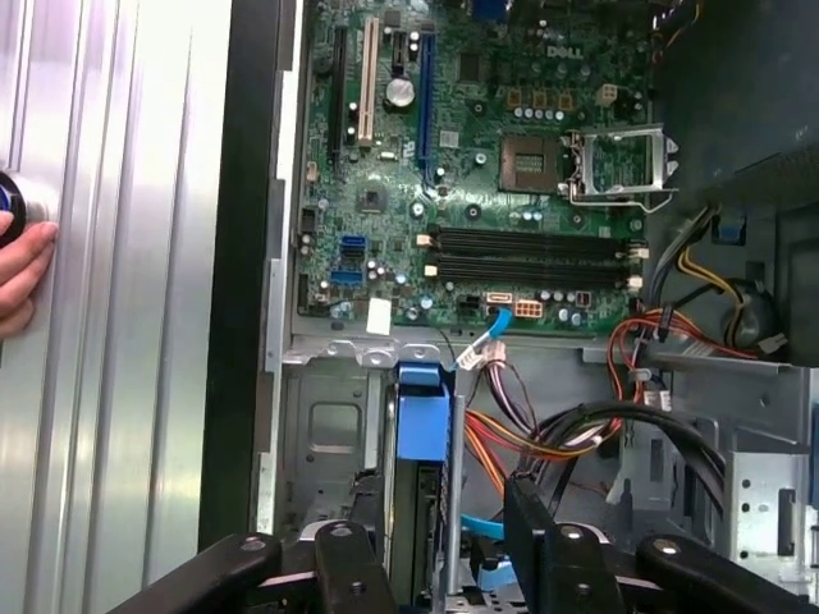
Prompt: Is the width of the blue bracket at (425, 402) larger than 1 cm?
Response: yes

Prompt: Which vertical direction in the frame gets the blue bracket over to the motherboard at (448, 109)?
Response: up

Prompt: Along the camera's depth axis, is the motherboard at (448, 109) closer or farther than the blue bracket?
Response: farther

